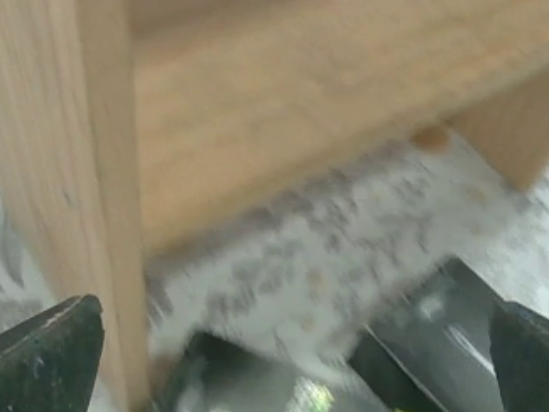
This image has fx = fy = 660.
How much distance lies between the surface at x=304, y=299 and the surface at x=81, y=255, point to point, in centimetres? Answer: Close to 22.8 centimetres.
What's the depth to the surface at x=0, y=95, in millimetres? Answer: Somewhere near 298 millimetres.
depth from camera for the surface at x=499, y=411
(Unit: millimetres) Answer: I'd say 405 millimetres.
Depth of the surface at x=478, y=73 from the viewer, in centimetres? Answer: I'd estimate 34.4 centimetres.
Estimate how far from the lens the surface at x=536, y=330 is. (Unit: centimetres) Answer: About 12.0 centimetres from the camera.
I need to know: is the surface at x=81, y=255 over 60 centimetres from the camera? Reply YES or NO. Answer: NO
